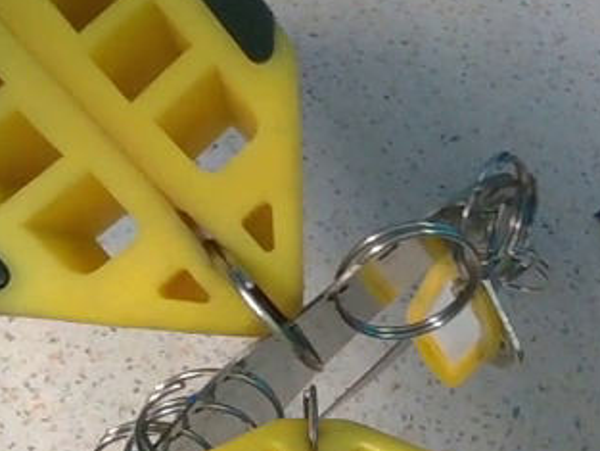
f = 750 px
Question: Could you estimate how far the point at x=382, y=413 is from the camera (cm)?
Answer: around 31.7 cm

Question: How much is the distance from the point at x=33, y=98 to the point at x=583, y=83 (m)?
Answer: around 0.365 m

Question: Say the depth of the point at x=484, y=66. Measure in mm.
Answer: around 400 mm

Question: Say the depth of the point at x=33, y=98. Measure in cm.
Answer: around 9.0 cm

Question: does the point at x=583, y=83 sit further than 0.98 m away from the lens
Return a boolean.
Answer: false

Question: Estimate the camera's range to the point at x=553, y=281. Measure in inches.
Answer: around 13.7 in

